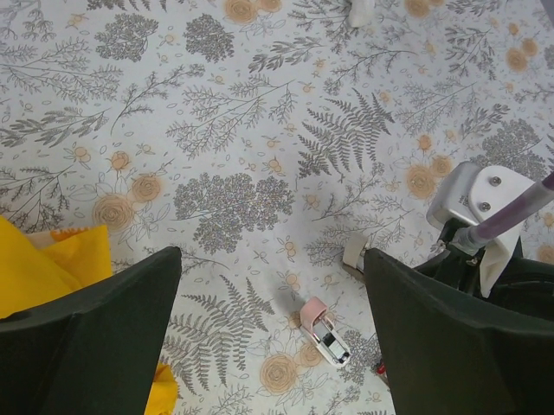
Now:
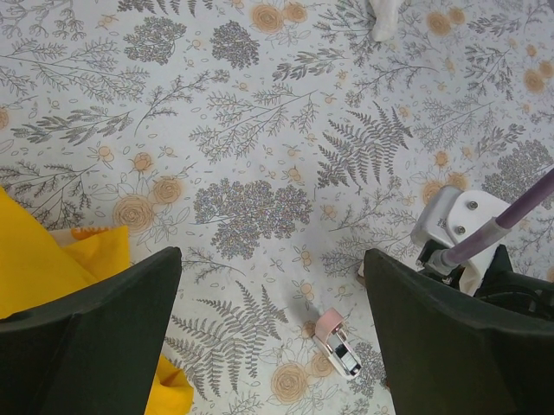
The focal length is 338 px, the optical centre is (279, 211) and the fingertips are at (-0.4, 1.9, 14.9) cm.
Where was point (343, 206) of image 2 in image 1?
[326, 195]
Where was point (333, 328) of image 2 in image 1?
[317, 316]
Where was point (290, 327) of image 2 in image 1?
[277, 318]
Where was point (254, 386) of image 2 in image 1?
[242, 378]
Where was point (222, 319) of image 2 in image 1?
[208, 313]
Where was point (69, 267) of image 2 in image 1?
[48, 269]
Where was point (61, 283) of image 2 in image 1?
[40, 284]
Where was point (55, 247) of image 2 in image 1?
[35, 250]
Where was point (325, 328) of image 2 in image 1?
[309, 316]
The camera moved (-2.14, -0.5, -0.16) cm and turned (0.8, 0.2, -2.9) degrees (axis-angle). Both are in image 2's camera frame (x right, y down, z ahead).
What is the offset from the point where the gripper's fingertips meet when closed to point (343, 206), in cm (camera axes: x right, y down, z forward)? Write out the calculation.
Same point in image 1: (326, 195)
Lens distortion: small
Corrected for the turn = (326, 195) rotated by (-0.8, -0.2, 2.9) degrees = (325, 202)
Shift in x = 325 - 343 = -18 px
Pixels from centre = 325 - 279 = 46 px
Depth = (focal length × move right - pixels from centre × move ahead) / shift = (338 × (-2.14) - 46 × (-0.16)) / (-18) = (-723.32 - (-7.36)) / (-18) = -715.96 / (-18) = 39.8 cm
Right of the camera = (x - centre x) × depth / focal length = (343 - 279) × 39.8 / 338 = 7.5 cm
Down from the camera = (y - centre y) × depth / focal length = (206 - 211) × 39.8 / 338 = -0.6 cm
From the fingertips = (right, down, depth) - fingertips = (7.5, -0.6, 39.8) - (-0.4, 1.9, 14.9) = (7.9, -2.5, 24.9) cm
Is that point where the fingertips would close? no
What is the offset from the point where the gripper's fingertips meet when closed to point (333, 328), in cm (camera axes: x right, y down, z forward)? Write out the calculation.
Same point in image 1: (317, 316)
Lens distortion: small
Corrected for the turn = (317, 316) rotated by (-0.8, -0.2, 2.9) degrees = (310, 323)
Shift in x = 310 - 333 = -23 px
Pixels from centre = 310 - 279 = 31 px
Depth = (focal length × move right - pixels from centre × move ahead) / shift = (338 × (-2.14) - 31 × (-0.16)) / (-23) = (-723.32 - (-4.96)) / (-23) = -718.36 / (-23) = 31.2 cm
Right of the camera ≈ 5.1 cm
Down from the camera ≈ 10.9 cm
From the fingertips = (right, down, depth) - fingertips = (5.1, 10.9, 31.2) - (-0.4, 1.9, 14.9) = (5.5, 9.0, 16.3) cm
Is that point where the fingertips would close? no
